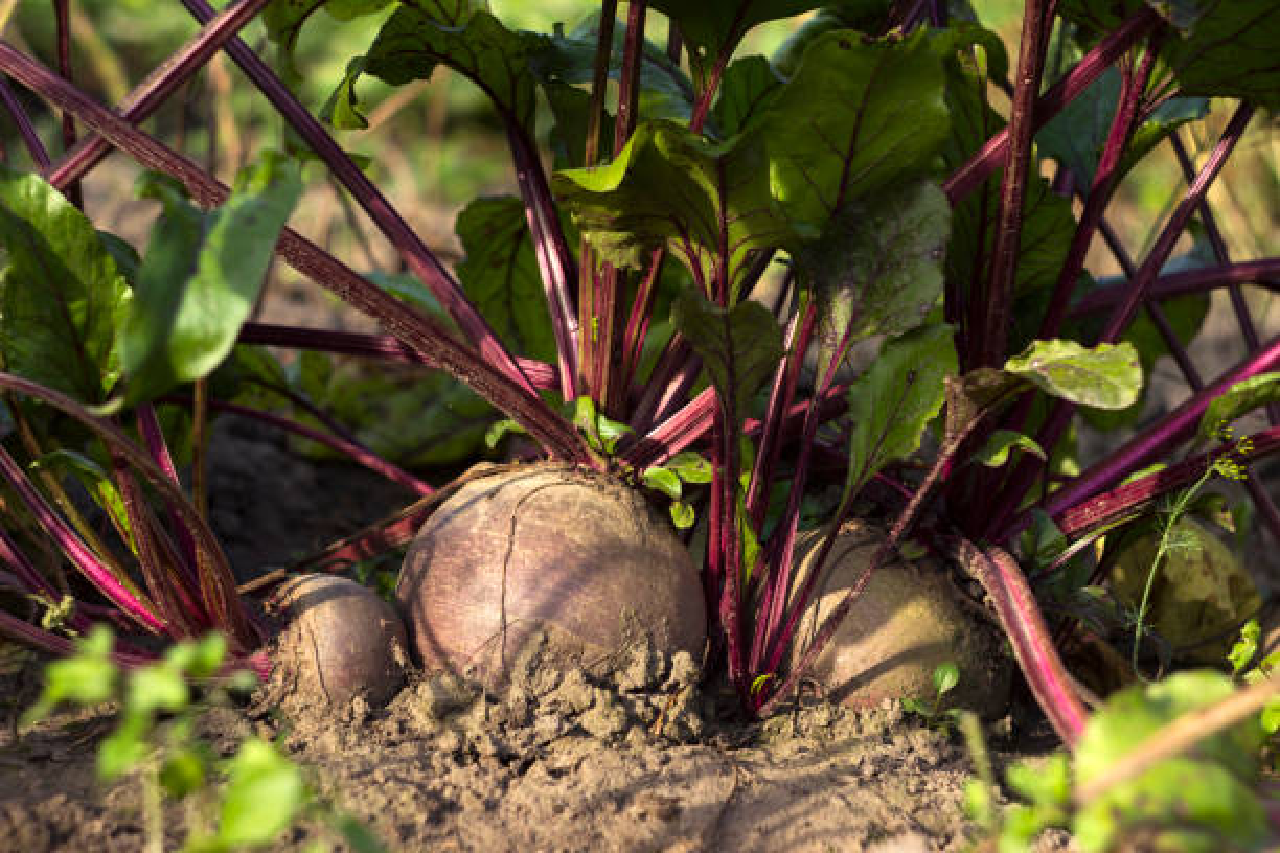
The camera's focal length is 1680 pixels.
Which is farther out, the green leaf located at (203, 277) or the sunlit leaf located at (898, 400)? The sunlit leaf
Would the sunlit leaf located at (898, 400) make it through a 1 centimeter-wide passage? No
Find the depth of the beetroot located at (546, 575). Measure in cm. Roughly 53.8 centimeters
